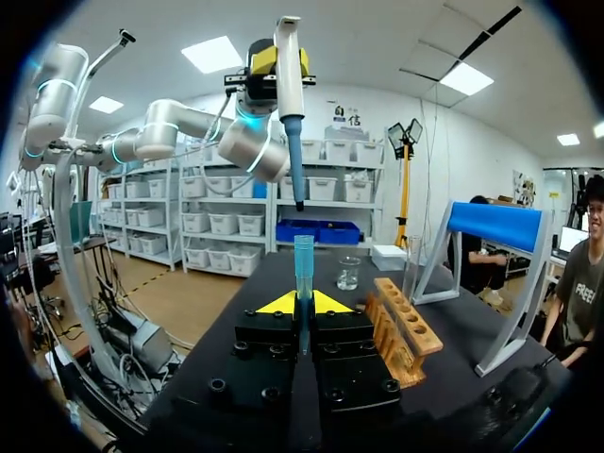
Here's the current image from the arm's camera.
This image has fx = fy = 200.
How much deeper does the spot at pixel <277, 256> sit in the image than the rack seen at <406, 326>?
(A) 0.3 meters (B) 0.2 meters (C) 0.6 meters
(C) 0.6 meters

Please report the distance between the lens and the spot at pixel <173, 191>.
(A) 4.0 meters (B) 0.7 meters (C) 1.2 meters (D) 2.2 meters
(D) 2.2 meters

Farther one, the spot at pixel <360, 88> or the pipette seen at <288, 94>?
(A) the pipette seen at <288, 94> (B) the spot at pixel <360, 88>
(B) the spot at pixel <360, 88>

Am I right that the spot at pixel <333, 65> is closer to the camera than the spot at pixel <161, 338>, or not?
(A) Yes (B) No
(B) No

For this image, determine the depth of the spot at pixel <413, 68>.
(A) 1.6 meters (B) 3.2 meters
(A) 1.6 meters

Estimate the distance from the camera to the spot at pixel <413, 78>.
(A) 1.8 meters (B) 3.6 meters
(A) 1.8 meters

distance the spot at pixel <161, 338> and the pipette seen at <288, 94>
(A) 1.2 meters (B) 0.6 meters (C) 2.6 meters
(A) 1.2 meters

